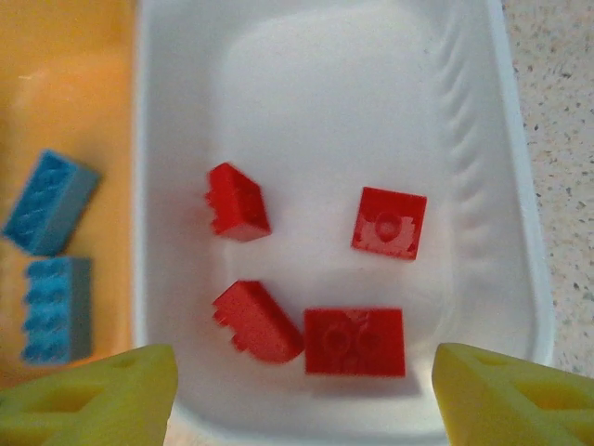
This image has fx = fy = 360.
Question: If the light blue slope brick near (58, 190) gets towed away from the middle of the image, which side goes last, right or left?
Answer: right

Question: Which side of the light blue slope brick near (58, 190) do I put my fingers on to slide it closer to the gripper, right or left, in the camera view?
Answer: left

